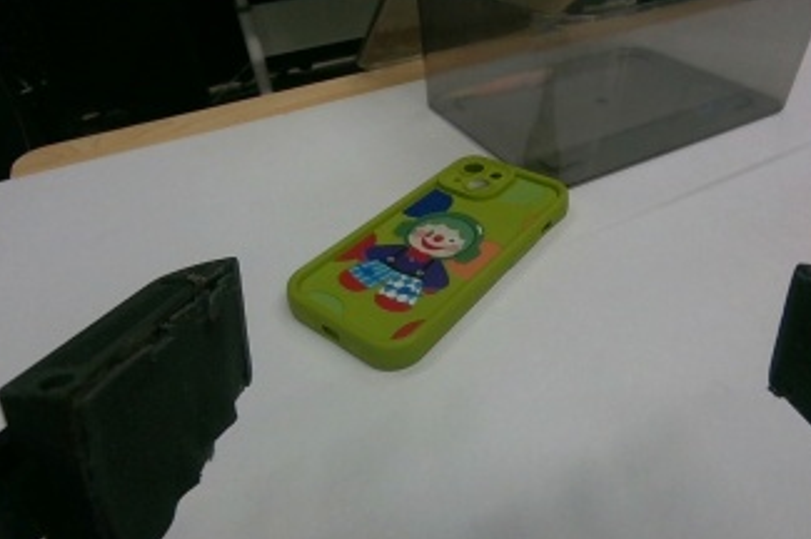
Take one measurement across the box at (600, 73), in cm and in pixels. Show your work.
Physical size ≈ 25.3 cm
Edge pixels: (427, 73), (794, 73)
Apparent size = 794 − 427 = 367 px
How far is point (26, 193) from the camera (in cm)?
34.1
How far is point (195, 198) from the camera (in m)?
0.329
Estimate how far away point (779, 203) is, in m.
0.303
